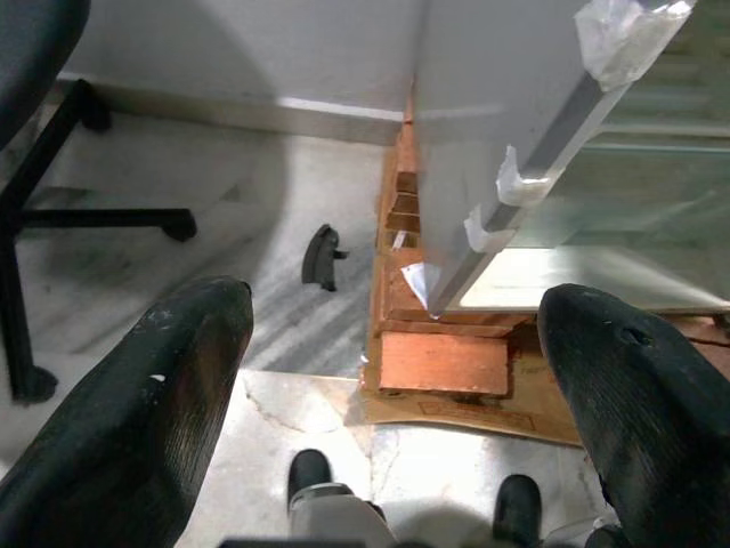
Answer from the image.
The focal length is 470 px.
What's the camera depth reading for point (230, 167), in centimeters?
Answer:
Approximately 89.4 cm
From where this photo was taken, how far away is point (605, 443), in centimeters?
Answer:
Approximately 7.6 cm
Which is at less depth: point (589, 71) or point (142, 161)?
Answer:
Point (589, 71)
Need the farther of point (220, 402) and point (253, 152) from the camera.
Answer:
Point (253, 152)
